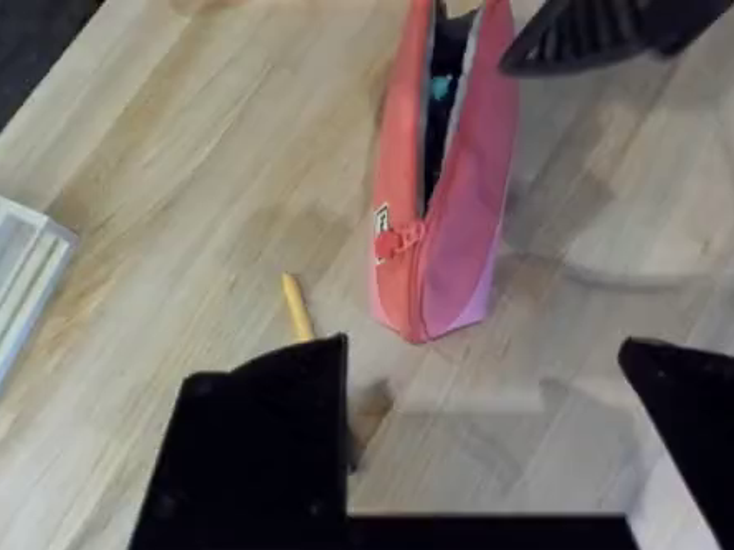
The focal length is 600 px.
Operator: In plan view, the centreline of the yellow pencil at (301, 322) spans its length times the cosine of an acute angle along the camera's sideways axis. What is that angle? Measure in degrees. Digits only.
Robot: 71
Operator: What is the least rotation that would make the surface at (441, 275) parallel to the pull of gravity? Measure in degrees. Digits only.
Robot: 25
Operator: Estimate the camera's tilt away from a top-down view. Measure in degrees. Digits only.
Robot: 19
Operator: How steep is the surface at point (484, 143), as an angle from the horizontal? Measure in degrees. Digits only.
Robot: 45
